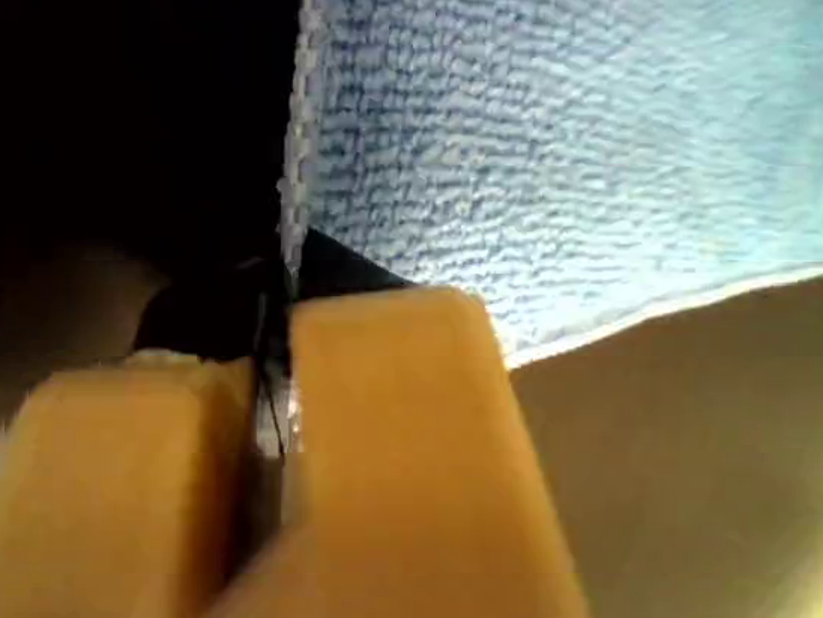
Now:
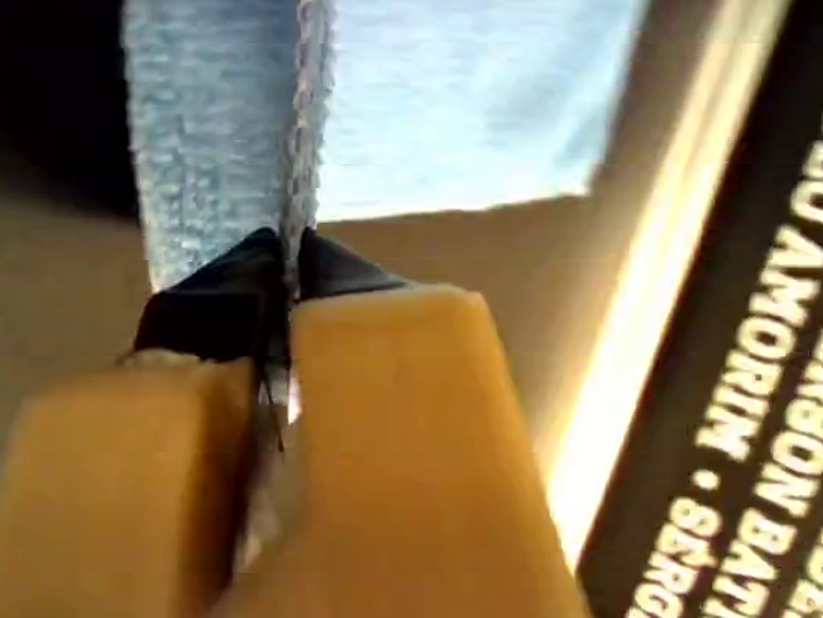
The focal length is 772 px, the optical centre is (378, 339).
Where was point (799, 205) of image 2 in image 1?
out of view
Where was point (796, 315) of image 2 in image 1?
out of view
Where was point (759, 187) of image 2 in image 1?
out of view
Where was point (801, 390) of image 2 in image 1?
out of view
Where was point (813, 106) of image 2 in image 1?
out of view
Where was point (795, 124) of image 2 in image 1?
out of view
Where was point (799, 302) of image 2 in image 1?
out of view
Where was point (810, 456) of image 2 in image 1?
out of view
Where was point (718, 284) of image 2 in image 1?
out of view
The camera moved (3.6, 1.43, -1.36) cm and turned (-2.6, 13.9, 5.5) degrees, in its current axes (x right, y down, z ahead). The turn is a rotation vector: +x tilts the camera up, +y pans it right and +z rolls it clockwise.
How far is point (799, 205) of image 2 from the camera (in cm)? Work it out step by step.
Match in image 1: out of view, so can't triangulate
Depth ≈ 45.1 cm
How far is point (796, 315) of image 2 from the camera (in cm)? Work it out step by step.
Match in image 1: out of view, so can't triangulate
Depth ≈ 45.8 cm
